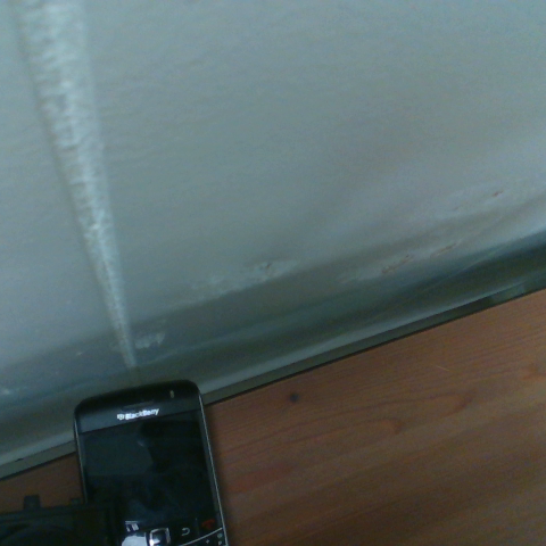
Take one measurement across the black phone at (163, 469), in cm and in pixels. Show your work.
Physical size ≈ 5.7 cm
Endpoints: (82, 485), (212, 460)
Apparent size = √((212 - 82)² + (485 - 460)²) = 132 px
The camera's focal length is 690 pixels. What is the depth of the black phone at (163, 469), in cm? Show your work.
Distance from the camera = focal length · physical size / apparent size = 690 · 5.7 / 132 = 29.8 cm
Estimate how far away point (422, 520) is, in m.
0.334
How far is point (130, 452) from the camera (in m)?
0.303
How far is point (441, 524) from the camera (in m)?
0.335
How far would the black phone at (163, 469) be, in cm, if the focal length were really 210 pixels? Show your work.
Distance from the camera = focal length · physical size / apparent size = 210 · 5.7 / 132 = 9.1 cm
